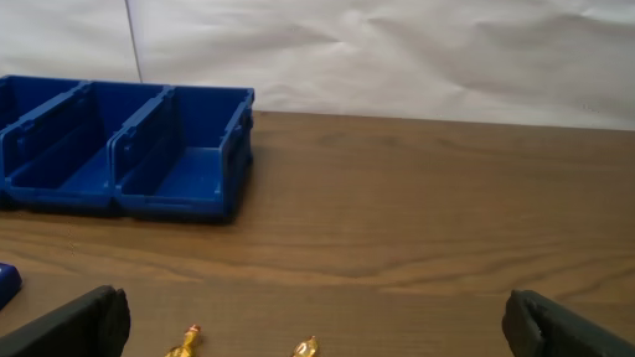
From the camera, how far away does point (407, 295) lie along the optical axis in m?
0.323

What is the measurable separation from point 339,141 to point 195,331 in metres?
0.328

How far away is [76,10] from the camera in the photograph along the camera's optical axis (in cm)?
54.1

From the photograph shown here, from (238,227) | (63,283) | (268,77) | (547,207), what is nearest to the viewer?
(63,283)

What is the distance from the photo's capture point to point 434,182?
1.535 feet

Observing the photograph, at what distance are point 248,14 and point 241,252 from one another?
13.15 inches

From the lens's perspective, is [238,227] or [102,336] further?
[238,227]

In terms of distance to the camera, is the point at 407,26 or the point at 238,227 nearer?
the point at 238,227

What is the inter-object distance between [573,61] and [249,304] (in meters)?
0.549

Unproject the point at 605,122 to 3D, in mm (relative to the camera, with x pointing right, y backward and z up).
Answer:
(443, -614, 87)

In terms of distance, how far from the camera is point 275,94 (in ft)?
1.974

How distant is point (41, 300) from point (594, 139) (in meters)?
0.692

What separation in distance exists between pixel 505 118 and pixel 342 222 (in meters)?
0.370

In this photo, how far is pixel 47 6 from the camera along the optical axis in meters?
0.541

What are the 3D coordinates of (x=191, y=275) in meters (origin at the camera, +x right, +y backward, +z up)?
(-0.101, -0.330, -0.078)

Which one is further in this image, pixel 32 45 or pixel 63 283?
pixel 32 45

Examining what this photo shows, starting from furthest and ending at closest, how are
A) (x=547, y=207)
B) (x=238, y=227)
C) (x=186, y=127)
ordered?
(x=186, y=127) → (x=547, y=207) → (x=238, y=227)

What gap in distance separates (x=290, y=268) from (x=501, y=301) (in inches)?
6.71

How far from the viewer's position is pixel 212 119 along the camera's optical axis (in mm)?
485

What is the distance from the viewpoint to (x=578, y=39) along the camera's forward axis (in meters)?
0.543

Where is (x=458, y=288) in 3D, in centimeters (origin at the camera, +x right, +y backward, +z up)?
(11.5, -33.2, -8.9)

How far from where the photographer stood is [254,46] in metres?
0.557

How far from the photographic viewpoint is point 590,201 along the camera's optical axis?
451 millimetres
